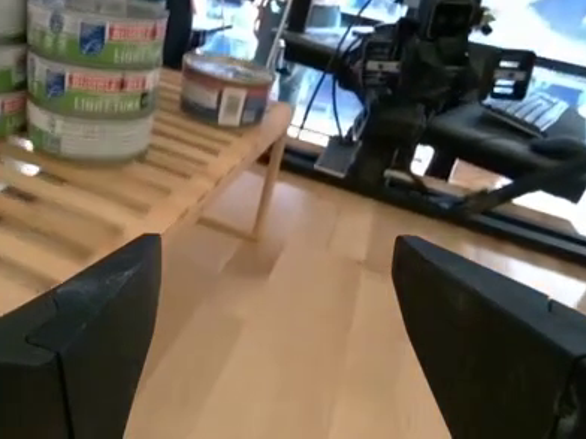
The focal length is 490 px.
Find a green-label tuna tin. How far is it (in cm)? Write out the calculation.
Location: (93, 30)
Opposite edges: (29, 21), (162, 40)
Size in pixels = √((162 − 29)² + (40 − 21)²) = 134 px
Physical size ≈ 7.7 cm
Distance = focal length × physical size / size in pixels = 490 × 7.7 / 134 = 28.2 cm
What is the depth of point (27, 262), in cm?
21.6
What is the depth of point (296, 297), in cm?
48.7
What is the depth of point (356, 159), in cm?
74.3
